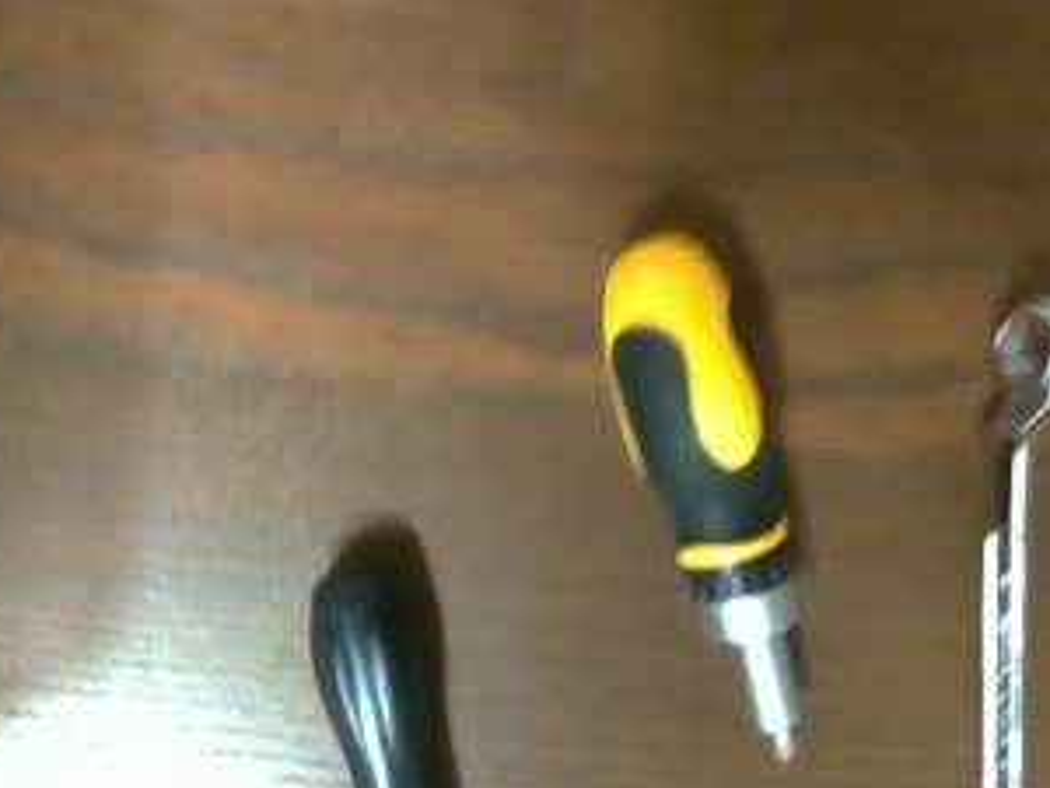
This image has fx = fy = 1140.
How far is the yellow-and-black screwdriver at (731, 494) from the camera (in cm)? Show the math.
Physical size ≈ 2.4 cm
Opposite edges: (672, 513), (783, 479)
Size in pixels = √((783 − 672)² + (513 − 479)²) = 116 px
Distance = focal length × physical size ÷ size in pixels = 1140 × 2.4 ÷ 116 = 23.6 cm
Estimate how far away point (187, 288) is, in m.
0.24
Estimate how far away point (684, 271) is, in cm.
22.5
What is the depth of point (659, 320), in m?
0.22
